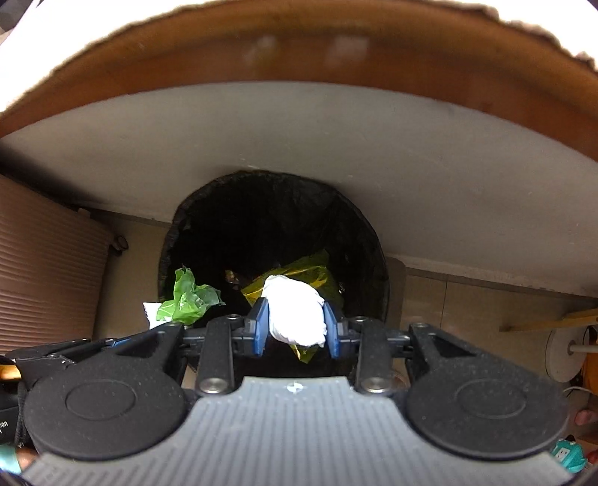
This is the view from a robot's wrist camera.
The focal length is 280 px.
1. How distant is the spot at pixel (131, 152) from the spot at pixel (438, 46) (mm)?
They're about 386 millimetres apart.
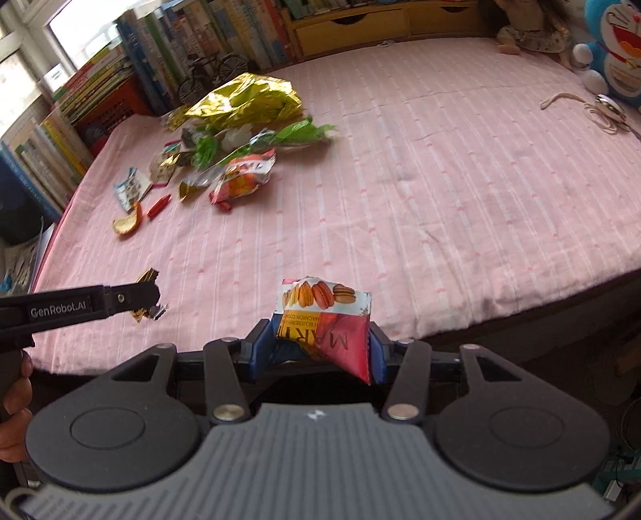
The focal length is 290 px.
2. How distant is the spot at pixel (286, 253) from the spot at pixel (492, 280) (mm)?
They're about 180 millimetres apart.
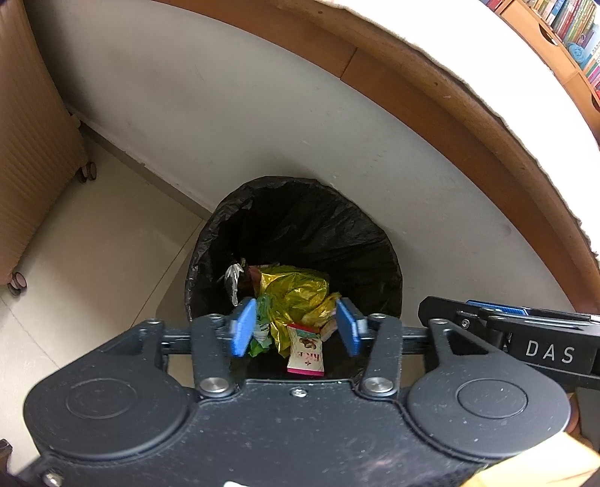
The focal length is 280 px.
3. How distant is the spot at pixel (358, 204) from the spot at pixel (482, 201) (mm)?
They're about 165 millimetres apart.
